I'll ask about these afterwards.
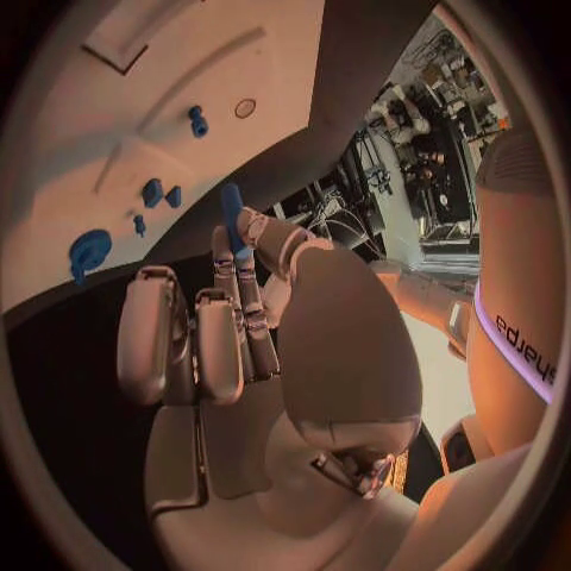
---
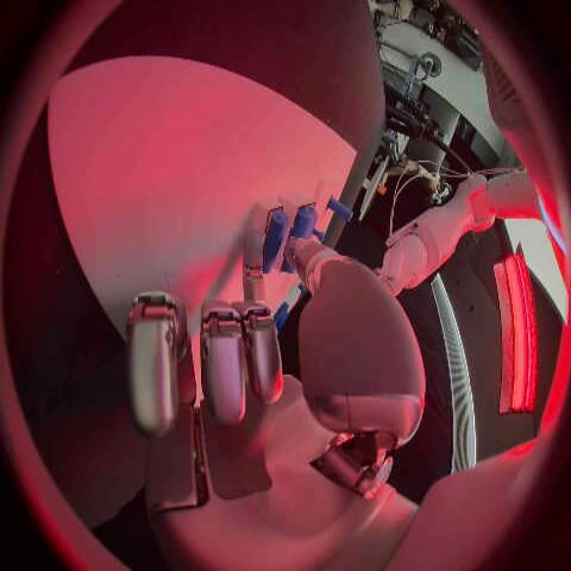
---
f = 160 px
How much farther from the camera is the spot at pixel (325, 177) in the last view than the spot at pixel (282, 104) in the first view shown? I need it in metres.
0.058 metres
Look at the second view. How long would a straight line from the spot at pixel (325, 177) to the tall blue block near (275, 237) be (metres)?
0.130 metres
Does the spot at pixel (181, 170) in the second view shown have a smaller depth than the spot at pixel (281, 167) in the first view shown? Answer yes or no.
Yes
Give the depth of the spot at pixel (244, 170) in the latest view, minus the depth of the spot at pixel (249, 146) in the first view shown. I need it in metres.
-0.097 metres
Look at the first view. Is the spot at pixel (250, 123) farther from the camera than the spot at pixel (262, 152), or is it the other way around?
The spot at pixel (262, 152)
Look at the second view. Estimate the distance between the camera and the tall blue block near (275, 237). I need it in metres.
0.125 metres
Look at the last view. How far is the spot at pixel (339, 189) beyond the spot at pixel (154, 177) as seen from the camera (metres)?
0.235 metres
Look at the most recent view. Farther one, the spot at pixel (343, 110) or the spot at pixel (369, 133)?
The spot at pixel (369, 133)
